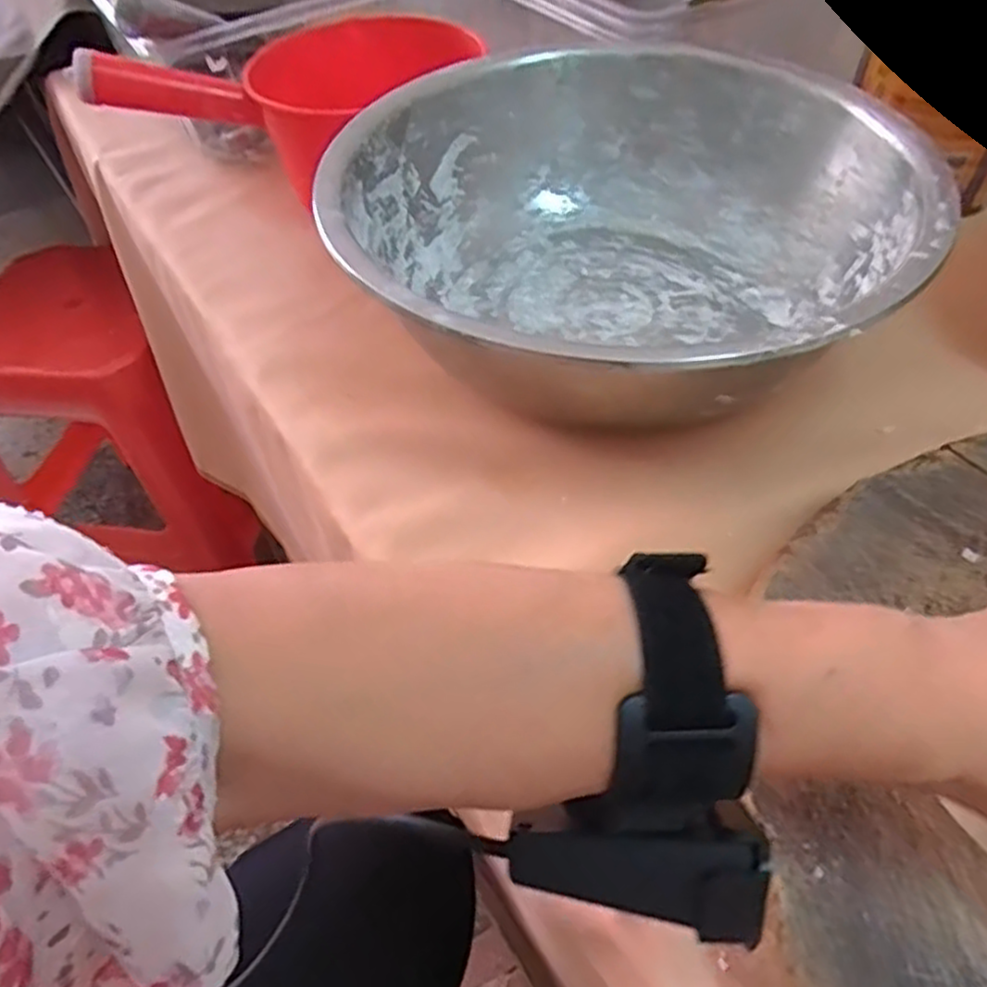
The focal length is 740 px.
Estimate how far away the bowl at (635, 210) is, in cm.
45.7
